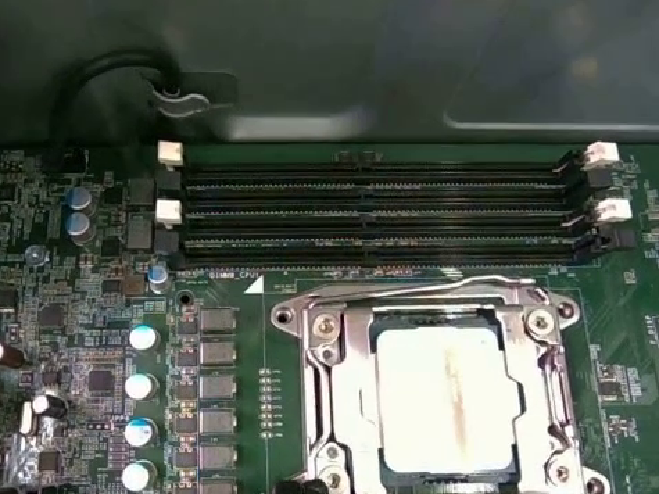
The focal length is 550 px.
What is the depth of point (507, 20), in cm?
14.5
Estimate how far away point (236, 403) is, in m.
0.17
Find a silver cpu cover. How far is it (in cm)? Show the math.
Pixel: (440, 421)
Edges: (305, 412), (570, 397)
Span in pixels = √((570 - 305)² + (412 - 397)²) = 265 px
Physical span ≈ 8.3 cm
Depth = focal length × physical span / span in pixels = 550 × 8.3 / 265 = 17.2 cm
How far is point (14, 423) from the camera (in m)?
0.17
